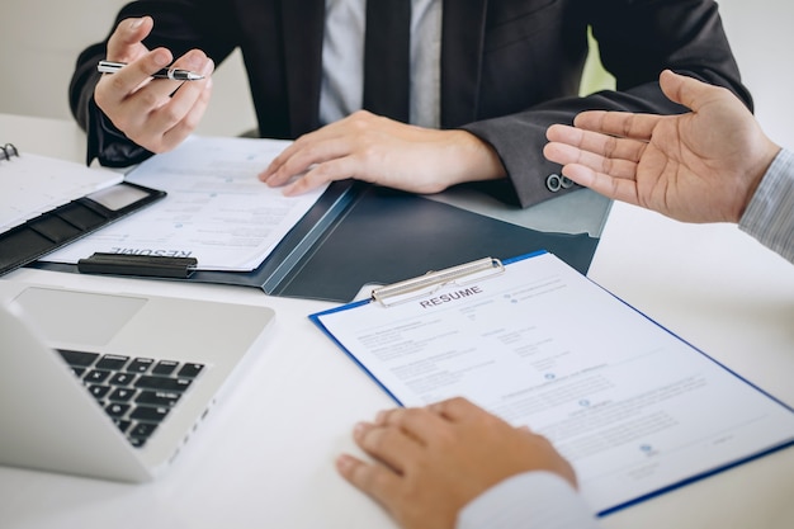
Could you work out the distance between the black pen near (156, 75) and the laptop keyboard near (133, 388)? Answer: ~1.5 feet
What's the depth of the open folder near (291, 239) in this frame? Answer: It's roughly 3.8 feet from the lens.
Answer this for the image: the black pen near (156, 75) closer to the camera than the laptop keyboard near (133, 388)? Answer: No
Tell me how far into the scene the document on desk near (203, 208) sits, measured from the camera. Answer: Somewhere near 4.1 feet.
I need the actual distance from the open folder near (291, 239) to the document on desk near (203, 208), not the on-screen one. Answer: Approximately 0.4 feet.
